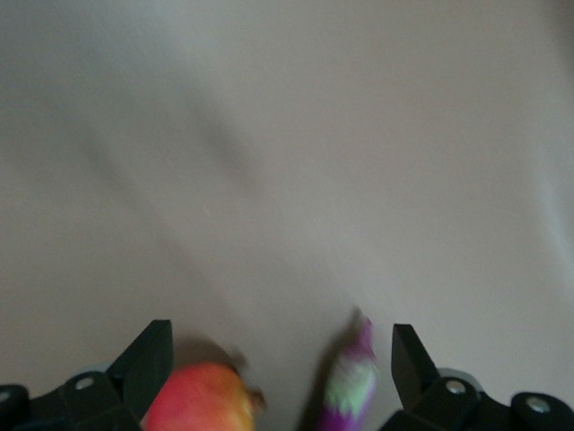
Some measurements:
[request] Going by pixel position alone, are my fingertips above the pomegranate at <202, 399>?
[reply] Yes.
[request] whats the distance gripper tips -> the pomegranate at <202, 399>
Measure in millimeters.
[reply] About 130 millimeters.
